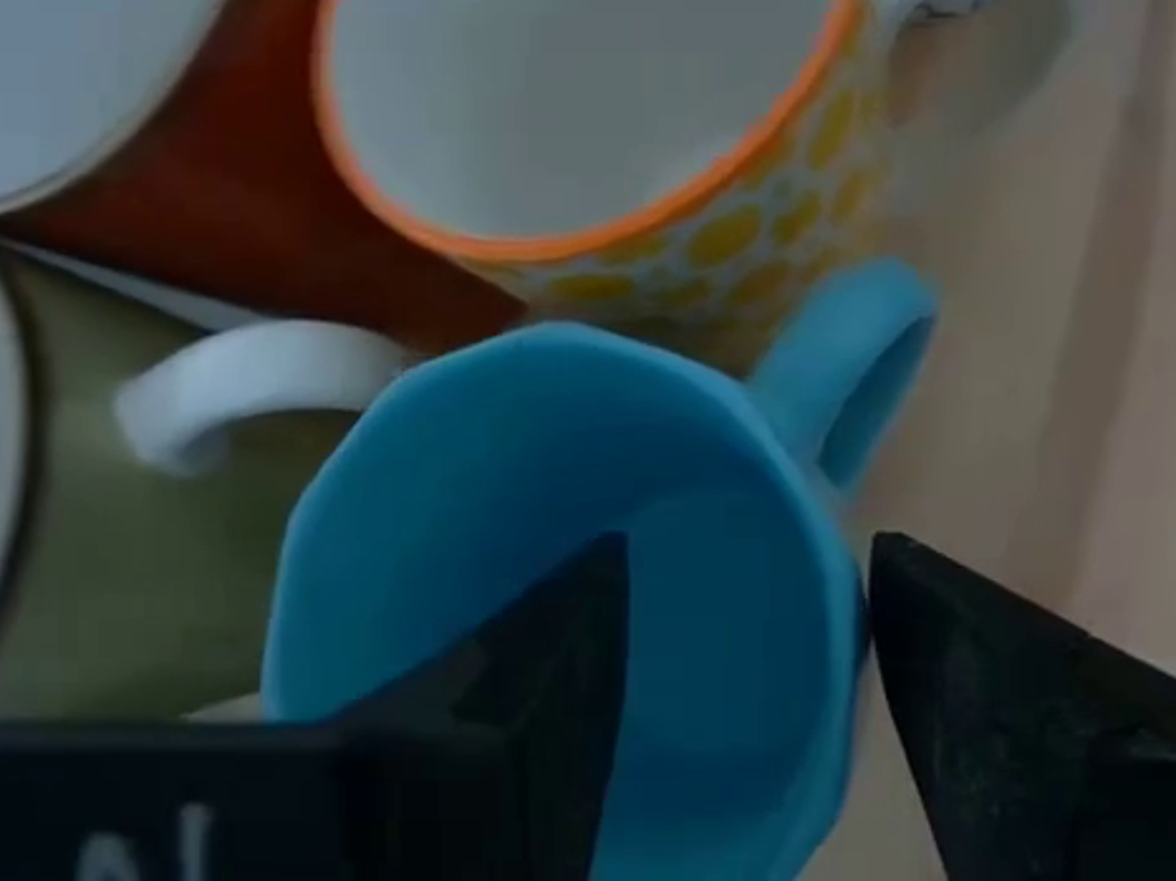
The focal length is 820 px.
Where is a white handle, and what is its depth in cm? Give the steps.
Location: (294, 364)
Edges: (125, 434), (382, 336)
Size in pixels = √((382 - 125)² + (434 - 336)²) = 275 px
True size ≈ 4.1 cm
Distance from the camera = focal length · true size / size in pixels = 820 · 4.1 / 275 = 12.2 cm
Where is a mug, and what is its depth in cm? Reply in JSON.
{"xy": [82, 536], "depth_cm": 12.0}
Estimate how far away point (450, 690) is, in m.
0.07
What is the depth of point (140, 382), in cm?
12.6
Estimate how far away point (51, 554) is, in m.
0.12
